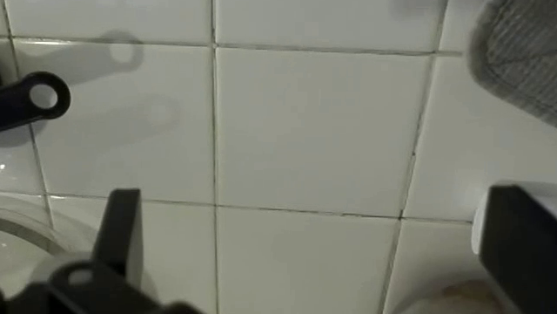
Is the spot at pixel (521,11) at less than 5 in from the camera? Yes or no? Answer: no
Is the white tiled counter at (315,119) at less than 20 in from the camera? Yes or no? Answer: yes
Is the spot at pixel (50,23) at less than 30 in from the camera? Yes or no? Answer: yes
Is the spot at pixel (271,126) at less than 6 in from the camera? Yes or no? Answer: no
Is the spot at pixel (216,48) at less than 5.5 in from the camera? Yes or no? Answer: no
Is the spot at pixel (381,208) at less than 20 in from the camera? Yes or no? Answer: yes
